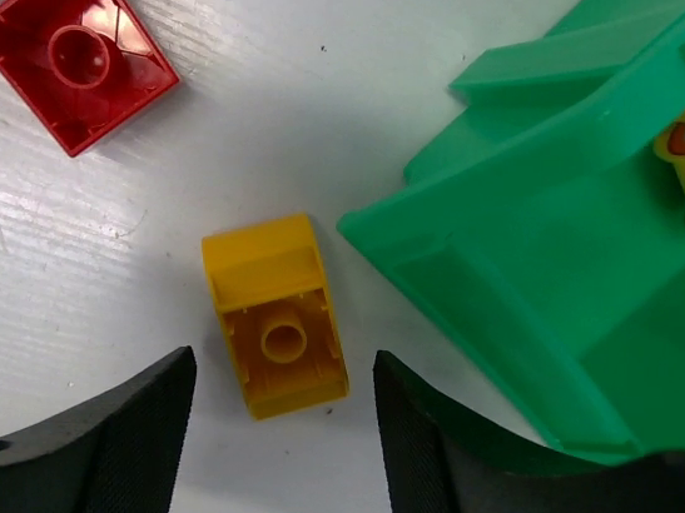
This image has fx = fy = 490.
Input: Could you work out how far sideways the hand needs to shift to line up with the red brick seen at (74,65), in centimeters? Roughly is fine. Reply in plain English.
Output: The TCP must translate sideways to align with the red brick seen at (74,65), by 5 cm left.
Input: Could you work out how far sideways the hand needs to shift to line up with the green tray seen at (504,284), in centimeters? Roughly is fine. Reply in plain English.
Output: The TCP must translate sideways to align with the green tray seen at (504,284), by 5 cm right.
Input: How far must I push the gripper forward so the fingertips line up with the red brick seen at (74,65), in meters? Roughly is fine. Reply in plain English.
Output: Only counting the approach direction, the red brick seen at (74,65) is forward of the fingertip plane by 0.03 m.
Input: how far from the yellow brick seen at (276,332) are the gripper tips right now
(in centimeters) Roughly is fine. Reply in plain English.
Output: Right now, the yellow brick seen at (276,332) is 1 cm from the gripper tips.
